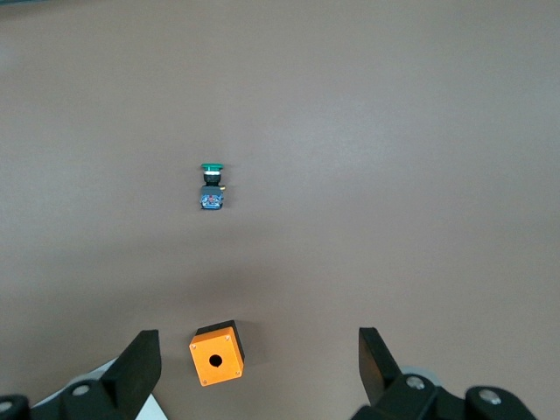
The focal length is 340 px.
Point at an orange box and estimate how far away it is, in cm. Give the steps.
Location: (216, 350)
Edge pixels: (210, 325), (224, 380)
Apparent size = √((224 - 210)² + (380 - 325)²) = 57 px
Physical size ≈ 9.7 cm
Depth = focal length × physical size / apparent size = 340 × 9.7 / 57 = 57.9 cm
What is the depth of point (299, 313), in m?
0.63
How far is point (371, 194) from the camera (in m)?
0.61
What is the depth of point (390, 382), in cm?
11.2
